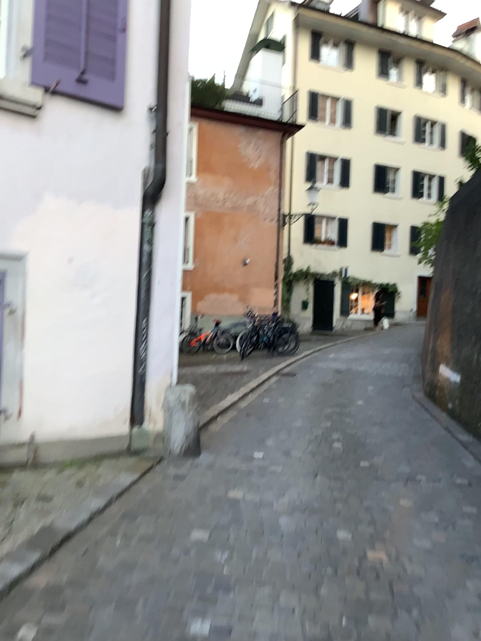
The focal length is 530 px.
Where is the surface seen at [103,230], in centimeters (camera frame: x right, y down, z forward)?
(-102, -62, 398)

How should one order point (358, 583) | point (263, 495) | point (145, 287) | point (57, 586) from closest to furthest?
point (57, 586) → point (358, 583) → point (263, 495) → point (145, 287)

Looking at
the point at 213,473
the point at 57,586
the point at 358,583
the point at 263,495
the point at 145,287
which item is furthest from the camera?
the point at 145,287

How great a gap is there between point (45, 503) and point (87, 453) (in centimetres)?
79

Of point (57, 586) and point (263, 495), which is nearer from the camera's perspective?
point (57, 586)

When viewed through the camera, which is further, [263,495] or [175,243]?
[175,243]

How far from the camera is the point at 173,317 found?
4.32 metres

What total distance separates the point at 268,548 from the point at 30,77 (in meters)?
3.36

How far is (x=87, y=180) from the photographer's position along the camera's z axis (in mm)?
3908

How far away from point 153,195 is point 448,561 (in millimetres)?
3190

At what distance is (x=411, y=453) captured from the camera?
4652 millimetres

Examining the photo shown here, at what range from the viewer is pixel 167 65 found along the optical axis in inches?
169

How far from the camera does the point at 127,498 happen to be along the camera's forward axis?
3314mm

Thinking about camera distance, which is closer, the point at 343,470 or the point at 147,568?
the point at 147,568

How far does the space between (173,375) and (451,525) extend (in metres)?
2.28

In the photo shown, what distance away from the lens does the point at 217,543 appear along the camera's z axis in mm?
2814

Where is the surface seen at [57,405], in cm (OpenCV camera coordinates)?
(-128, 65, 377)

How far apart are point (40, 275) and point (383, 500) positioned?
2.79 meters

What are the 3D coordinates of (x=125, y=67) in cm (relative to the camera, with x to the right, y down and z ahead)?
(-87, -187, 407)

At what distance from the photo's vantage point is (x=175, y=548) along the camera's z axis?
2.72 metres

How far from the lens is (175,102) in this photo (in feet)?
14.3

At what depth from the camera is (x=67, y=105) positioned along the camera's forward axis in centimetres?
382

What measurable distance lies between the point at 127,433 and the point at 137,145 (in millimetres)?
2229
